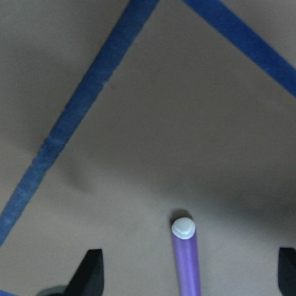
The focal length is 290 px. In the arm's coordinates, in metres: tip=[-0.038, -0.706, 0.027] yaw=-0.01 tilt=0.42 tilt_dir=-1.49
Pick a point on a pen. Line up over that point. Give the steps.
Pen: at (185, 262)
Where the gripper would land: (188, 225)
Error right in the image ≈ -0.002 m
Error up in the image ≈ -0.034 m
Image right, in the arm's axes = (cos(yaw), sin(yaw)) = (cos(-0.01), sin(-0.01)) = (1.000, -0.010)
Image up, in the arm's axes = (-sin(yaw), cos(yaw)) = (0.010, 1.000)
Move = error right × image right + error up × image up = -0.002 × (1.000, -0.010) + (-0.034) × (0.010, 1.000) = (-0.002, -0.034) m
New position = tip + move = (-0.038, -0.706) + (-0.002, -0.034) = (-0.040, -0.740) m
Length of the move = √((-0.002)² + (-0.034)²) = 0.034 m
Lined up before moving (within 0.02 m)? 0.034 ≥ 0.02, so no
